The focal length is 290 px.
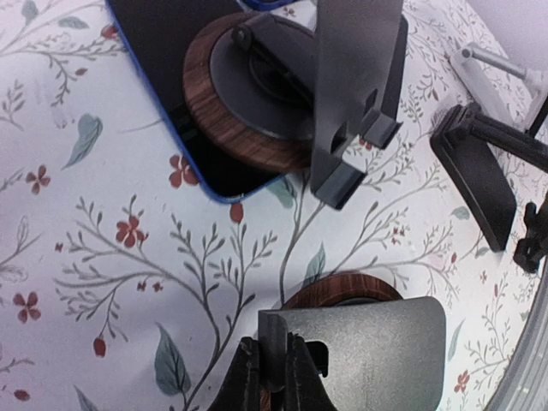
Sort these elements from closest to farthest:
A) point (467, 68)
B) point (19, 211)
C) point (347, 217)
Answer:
1. point (19, 211)
2. point (347, 217)
3. point (467, 68)

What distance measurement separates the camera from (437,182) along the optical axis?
177mm

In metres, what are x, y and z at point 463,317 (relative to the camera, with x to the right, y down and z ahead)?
(0.133, 0.080, 0.162)

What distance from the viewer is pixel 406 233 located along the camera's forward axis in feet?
0.516

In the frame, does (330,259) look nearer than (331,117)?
No

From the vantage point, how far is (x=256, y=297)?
0.395ft

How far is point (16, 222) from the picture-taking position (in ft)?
0.300

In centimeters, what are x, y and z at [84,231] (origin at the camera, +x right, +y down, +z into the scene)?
(-7.6, 1.2, 10.2)

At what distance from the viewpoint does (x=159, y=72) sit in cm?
11.9

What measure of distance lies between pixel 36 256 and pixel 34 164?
0.132 ft

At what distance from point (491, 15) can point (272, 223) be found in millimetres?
556

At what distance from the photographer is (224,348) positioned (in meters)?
0.111

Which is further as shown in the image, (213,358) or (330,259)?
(330,259)

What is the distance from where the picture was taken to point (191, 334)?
0.353 feet

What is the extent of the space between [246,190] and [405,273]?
102mm

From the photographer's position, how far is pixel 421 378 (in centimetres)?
10.4

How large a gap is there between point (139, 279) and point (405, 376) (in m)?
0.119

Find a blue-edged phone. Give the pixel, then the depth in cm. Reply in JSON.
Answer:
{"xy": [163, 51], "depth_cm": 12.2}
